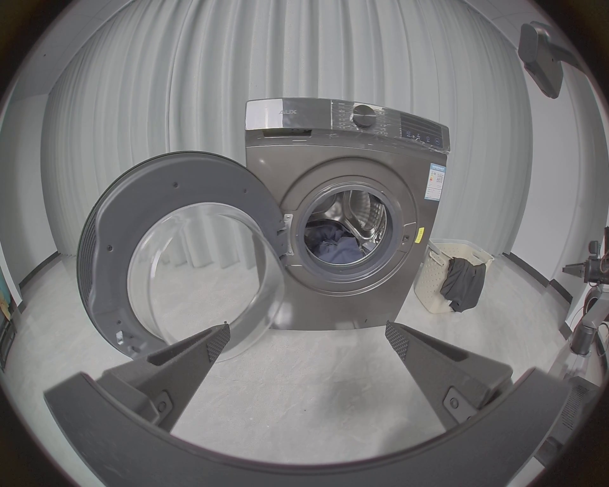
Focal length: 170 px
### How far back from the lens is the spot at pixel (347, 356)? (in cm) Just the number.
57.2

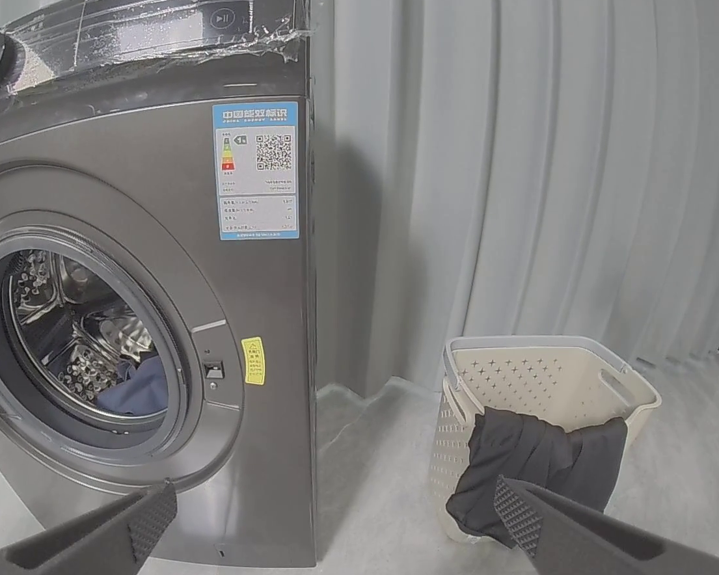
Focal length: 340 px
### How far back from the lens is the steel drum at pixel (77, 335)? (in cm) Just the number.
57.8

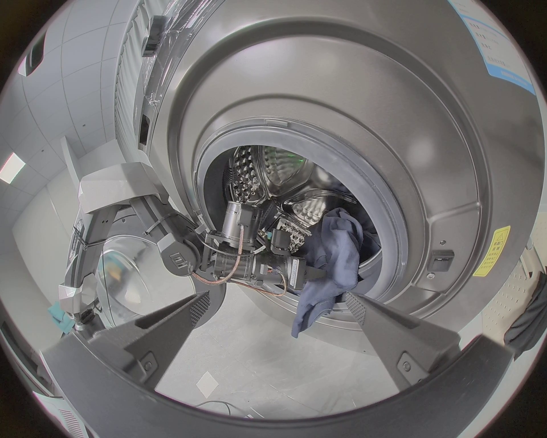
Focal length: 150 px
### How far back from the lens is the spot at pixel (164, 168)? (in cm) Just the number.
26.0

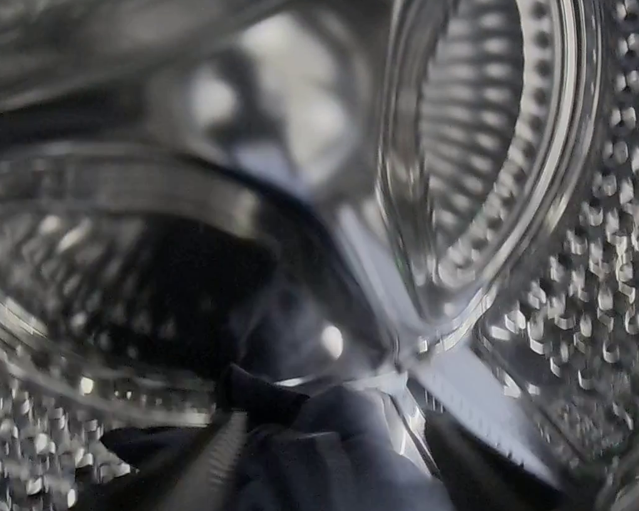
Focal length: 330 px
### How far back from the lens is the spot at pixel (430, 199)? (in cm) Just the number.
20.6

